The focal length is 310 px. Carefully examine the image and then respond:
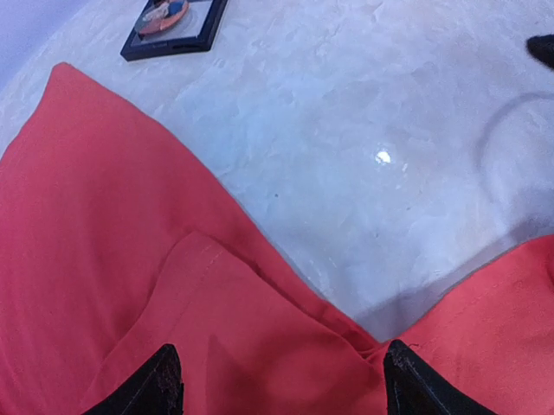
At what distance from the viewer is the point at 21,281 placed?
0.495ft

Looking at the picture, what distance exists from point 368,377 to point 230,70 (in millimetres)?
178

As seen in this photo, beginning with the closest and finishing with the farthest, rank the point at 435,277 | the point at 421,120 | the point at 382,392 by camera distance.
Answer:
the point at 382,392 → the point at 435,277 → the point at 421,120

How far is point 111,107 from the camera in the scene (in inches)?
6.97

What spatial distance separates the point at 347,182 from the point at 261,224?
45 mm

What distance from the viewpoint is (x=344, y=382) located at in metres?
0.108

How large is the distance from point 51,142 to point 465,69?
0.948 feet

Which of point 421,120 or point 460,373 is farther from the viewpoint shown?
point 421,120

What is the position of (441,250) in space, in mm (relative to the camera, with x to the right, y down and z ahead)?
(77, 20, 129)

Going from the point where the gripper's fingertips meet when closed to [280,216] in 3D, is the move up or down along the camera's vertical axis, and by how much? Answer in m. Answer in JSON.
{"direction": "up", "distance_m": 0.047}

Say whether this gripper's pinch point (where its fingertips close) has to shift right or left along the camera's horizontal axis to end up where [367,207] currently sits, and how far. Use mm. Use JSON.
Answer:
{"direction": "right", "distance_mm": 41}

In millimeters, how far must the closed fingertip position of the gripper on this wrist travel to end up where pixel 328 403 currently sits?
38

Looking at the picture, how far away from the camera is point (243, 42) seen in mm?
178

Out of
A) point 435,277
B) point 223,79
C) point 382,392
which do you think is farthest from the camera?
point 223,79

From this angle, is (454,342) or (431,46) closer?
(454,342)

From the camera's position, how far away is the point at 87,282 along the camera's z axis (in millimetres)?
144

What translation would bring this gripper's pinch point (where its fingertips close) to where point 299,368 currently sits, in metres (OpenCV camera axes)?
(0.007, 0.014, 0.018)

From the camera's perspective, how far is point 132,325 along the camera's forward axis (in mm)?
132

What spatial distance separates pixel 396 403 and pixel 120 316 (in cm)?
13.0

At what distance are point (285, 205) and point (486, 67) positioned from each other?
16.2 centimetres

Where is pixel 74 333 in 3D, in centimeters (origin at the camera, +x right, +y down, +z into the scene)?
(-11.6, 7.1, 13.7)

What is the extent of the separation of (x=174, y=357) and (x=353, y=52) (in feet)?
0.600

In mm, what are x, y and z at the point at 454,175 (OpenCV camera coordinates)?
(90, -17, 138)

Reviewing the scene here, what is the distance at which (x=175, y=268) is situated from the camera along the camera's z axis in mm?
132

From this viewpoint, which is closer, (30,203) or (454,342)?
(454,342)

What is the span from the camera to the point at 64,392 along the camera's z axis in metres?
0.128

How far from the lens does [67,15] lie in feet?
0.770
